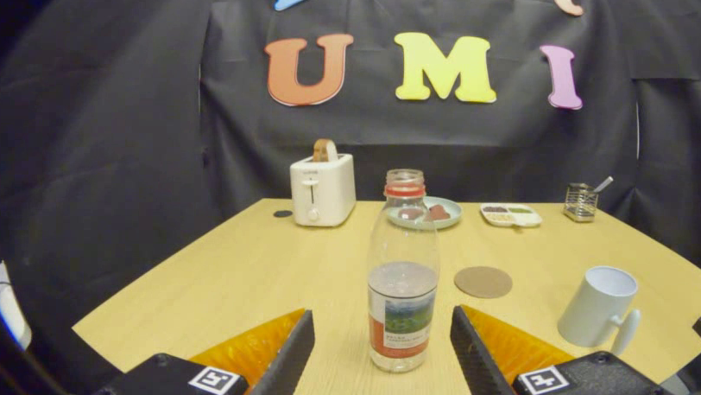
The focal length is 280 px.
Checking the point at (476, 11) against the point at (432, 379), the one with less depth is the point at (432, 379).
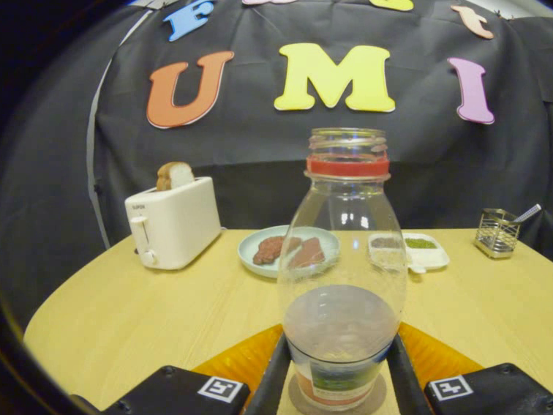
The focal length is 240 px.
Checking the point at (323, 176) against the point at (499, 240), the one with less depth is the point at (323, 176).
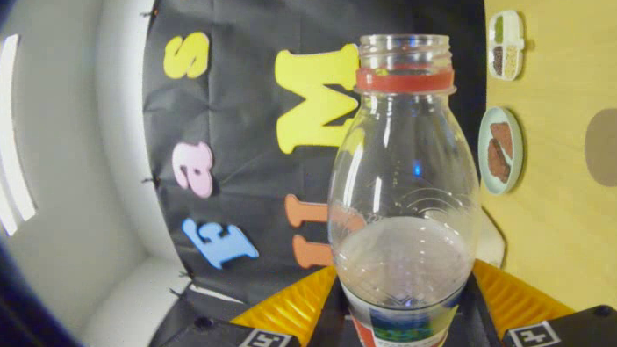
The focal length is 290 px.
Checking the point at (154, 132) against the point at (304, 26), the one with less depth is the point at (304, 26).
